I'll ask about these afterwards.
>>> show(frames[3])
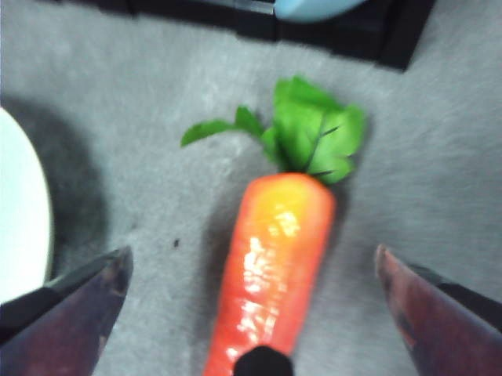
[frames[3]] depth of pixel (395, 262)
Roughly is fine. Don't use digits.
Five inches
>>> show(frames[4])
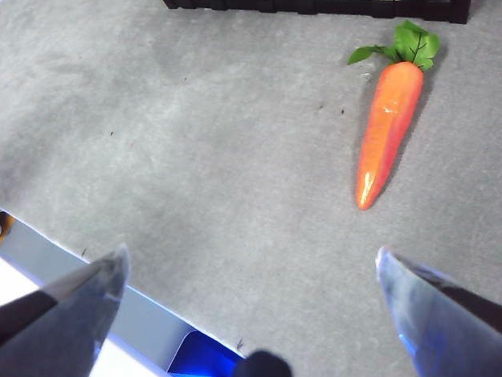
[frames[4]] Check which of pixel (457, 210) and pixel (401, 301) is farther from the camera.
Pixel (457, 210)
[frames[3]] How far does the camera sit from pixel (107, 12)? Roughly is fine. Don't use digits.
Nine inches
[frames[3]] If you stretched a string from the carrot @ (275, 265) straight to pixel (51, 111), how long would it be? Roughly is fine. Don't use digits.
Six inches
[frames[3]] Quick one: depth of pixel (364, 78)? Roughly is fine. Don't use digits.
Eight inches
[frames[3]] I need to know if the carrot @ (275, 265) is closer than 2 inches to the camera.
No
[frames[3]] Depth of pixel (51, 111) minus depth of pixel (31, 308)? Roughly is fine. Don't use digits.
Five inches
